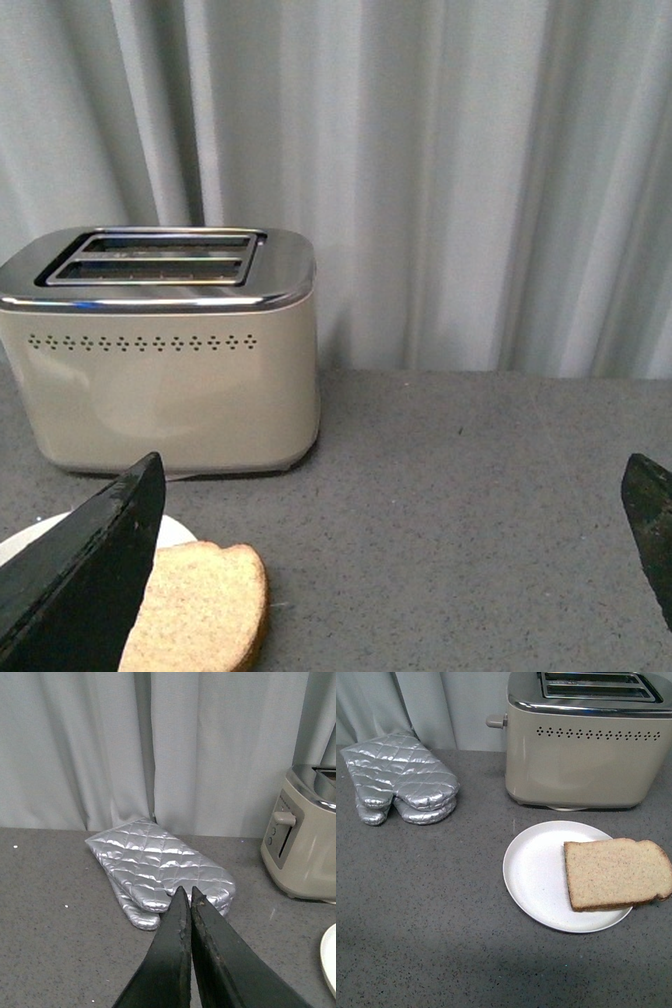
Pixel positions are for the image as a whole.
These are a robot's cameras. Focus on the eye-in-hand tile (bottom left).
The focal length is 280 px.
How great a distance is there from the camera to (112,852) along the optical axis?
0.51 meters

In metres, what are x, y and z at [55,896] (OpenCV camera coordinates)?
(-0.188, 0.094, 0.458)

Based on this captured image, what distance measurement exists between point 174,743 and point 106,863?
0.24m

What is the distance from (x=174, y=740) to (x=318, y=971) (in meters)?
0.42

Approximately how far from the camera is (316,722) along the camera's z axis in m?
0.51

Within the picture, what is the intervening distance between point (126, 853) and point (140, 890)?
0.377 ft

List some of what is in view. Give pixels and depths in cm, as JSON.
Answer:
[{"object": "mitts", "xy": [156, 869], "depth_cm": 48.7}]

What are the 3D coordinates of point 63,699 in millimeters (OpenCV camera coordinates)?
(-180, -244, 476)

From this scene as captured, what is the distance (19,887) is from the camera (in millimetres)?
467

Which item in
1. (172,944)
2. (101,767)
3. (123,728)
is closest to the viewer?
(172,944)

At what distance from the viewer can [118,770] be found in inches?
21.07

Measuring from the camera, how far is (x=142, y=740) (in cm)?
52.1

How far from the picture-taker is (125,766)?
1.744ft

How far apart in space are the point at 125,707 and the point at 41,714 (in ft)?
0.50

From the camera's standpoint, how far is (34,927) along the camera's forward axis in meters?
0.40

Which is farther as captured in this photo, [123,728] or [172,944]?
[123,728]

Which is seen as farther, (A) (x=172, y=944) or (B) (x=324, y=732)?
(B) (x=324, y=732)

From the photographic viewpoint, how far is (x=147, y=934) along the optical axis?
40.8cm
